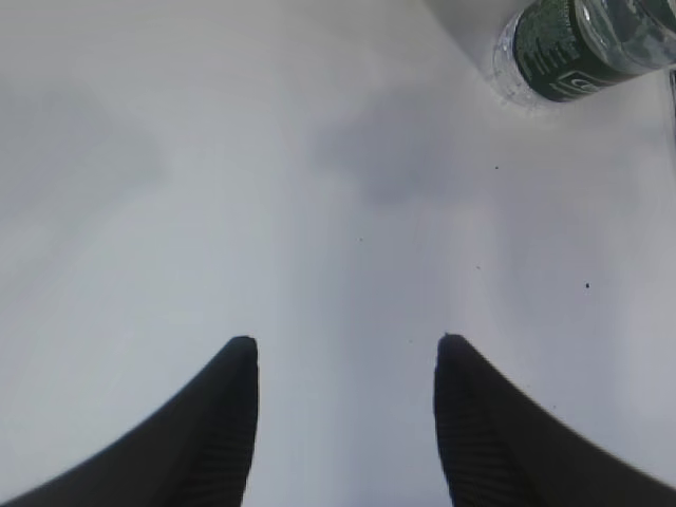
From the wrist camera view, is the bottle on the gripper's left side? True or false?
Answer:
False.
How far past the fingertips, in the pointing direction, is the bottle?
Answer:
16.2 cm ahead.
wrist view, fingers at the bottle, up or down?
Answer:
Move up in the image.
